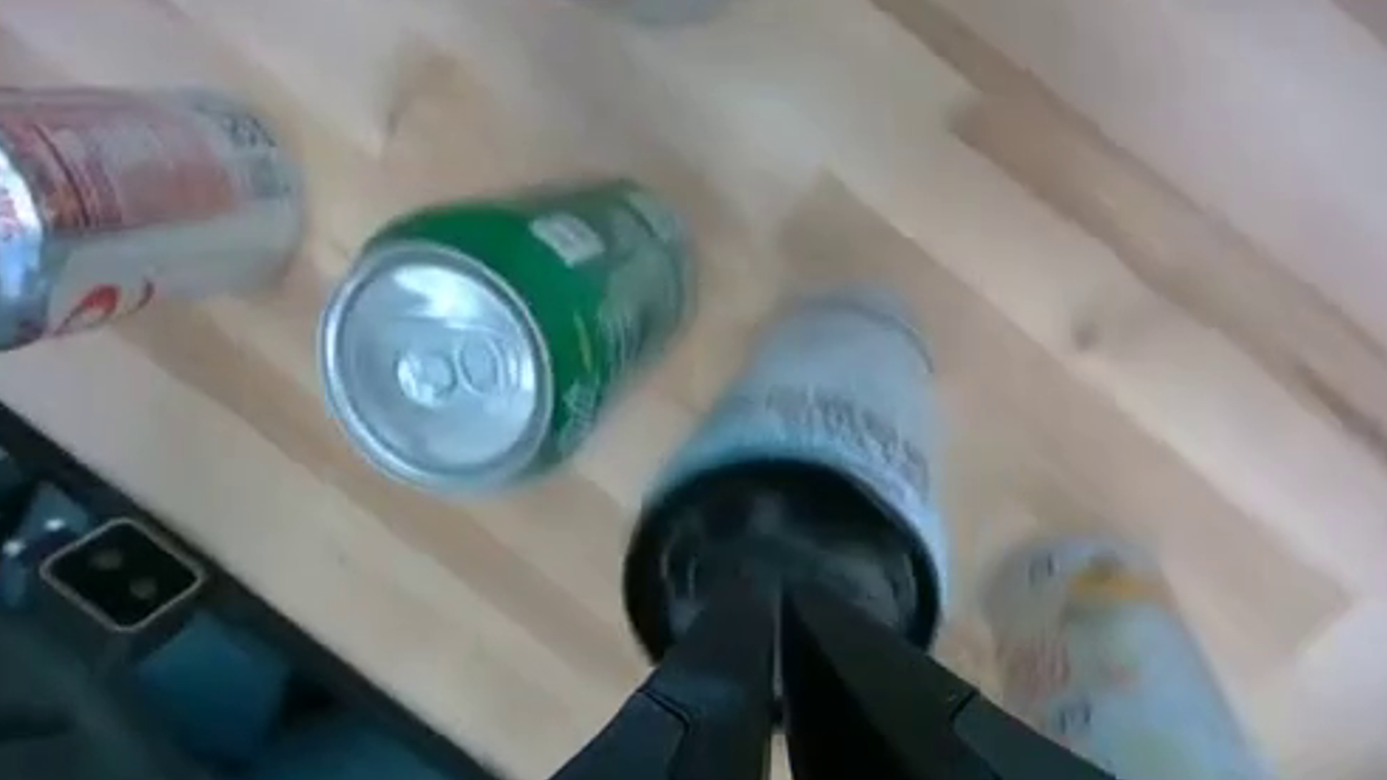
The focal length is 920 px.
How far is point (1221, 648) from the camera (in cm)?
30.4
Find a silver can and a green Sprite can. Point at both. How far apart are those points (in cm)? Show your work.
Silver can: pixel (21, 210), depth ≈ 21.6 cm
Green Sprite can: pixel (512, 300), depth ≈ 18.6 cm
Offset in the image plane ≈ 12.7 cm
Depth offset = 21.6 − 18.6 = 3.0 cm
Straight-line distance = √(offset in the image plane² + depth offset²) = √(12.7² + 3.0²) = 13.0 cm
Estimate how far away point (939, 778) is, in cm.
6.2
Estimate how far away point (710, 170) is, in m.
0.285
